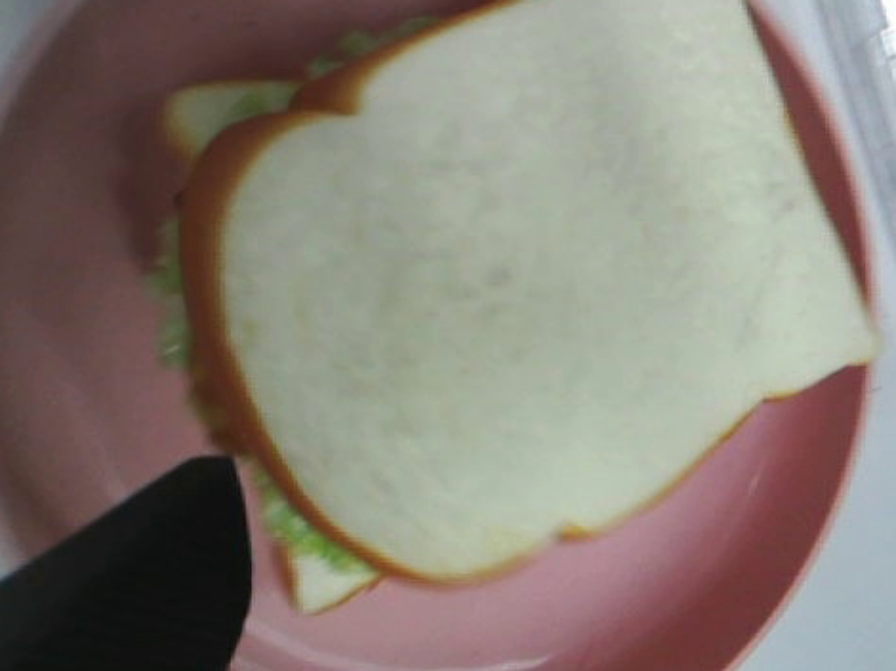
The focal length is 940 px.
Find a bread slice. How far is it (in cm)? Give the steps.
Location: (527, 250)
Endpoints: (224, 404), (801, 157)
Size in the image = √((801 − 224)² + (404 − 157)²) = 628 px
Real size ≈ 12.5 cm
Distance = focal length × real size / size in the image = 940 × 12.5 / 628 = 18.7 cm
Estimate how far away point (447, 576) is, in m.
0.172
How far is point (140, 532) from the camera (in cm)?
9.5
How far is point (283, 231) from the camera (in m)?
0.155
